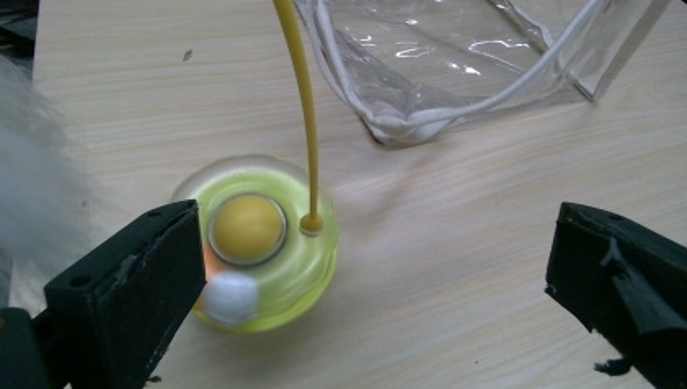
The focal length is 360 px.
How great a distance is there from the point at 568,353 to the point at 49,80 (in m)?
0.411

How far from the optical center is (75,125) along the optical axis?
25.0cm

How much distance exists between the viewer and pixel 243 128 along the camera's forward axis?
0.896 ft

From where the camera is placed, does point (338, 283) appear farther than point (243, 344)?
Yes

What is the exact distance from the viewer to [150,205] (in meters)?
0.229

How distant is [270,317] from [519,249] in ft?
0.613

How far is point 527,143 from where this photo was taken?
31.3cm

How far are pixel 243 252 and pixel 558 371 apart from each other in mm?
201

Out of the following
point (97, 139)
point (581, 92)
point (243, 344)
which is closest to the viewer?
point (243, 344)

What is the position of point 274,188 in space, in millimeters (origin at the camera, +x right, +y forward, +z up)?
(-36, 184, 3)

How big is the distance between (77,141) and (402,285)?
0.243 m

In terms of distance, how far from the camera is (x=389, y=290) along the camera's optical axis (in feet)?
0.735

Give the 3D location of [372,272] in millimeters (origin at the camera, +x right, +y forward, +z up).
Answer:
(19, 228, -50)

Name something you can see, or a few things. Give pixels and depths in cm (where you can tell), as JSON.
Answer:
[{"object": "small round yellow-green translucent toy", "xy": [257, 244], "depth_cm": 16.4}, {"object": "thin yellow cord", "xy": [307, 105]}]

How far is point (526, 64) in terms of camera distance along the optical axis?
37.4cm

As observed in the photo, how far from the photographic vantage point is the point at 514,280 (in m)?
0.241

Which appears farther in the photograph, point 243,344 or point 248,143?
point 248,143

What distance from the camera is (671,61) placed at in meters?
0.429
